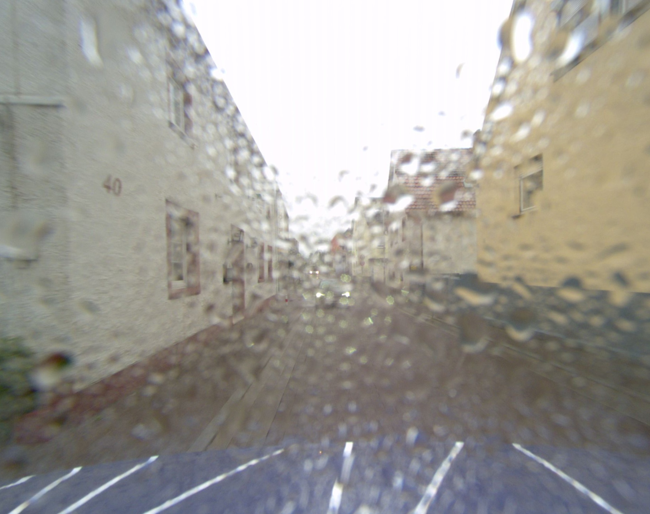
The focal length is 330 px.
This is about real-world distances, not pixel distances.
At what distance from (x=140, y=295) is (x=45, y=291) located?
1398 mm

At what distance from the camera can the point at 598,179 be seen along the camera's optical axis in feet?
17.1

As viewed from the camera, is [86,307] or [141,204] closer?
[86,307]

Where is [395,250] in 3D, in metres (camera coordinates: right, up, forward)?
(5.04, 0.42, 22.77)

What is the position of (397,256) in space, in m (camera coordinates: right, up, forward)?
(5.01, 0.00, 21.93)

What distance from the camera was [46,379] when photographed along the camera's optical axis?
10.8ft

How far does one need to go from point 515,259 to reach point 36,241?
843 centimetres

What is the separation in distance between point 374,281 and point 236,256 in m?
28.0

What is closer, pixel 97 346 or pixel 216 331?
pixel 97 346

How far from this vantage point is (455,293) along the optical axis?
11237 mm

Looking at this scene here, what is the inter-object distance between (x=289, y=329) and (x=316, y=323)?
1726 millimetres

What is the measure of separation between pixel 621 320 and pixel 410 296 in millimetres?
13652

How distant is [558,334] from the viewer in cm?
609

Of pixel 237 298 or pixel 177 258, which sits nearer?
pixel 177 258

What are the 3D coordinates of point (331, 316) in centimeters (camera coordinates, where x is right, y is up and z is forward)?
(33, -252, 1346)

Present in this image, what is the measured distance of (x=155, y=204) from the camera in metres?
5.23

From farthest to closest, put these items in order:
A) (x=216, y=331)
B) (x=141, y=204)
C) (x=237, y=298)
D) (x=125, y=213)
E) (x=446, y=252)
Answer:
1. (x=446, y=252)
2. (x=237, y=298)
3. (x=216, y=331)
4. (x=141, y=204)
5. (x=125, y=213)

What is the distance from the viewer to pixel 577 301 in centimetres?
562

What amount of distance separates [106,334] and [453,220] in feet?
57.8

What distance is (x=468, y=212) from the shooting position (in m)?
17.7

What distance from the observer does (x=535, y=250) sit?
6777 mm

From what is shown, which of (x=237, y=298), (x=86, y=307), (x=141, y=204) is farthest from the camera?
(x=237, y=298)

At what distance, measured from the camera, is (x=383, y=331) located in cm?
941
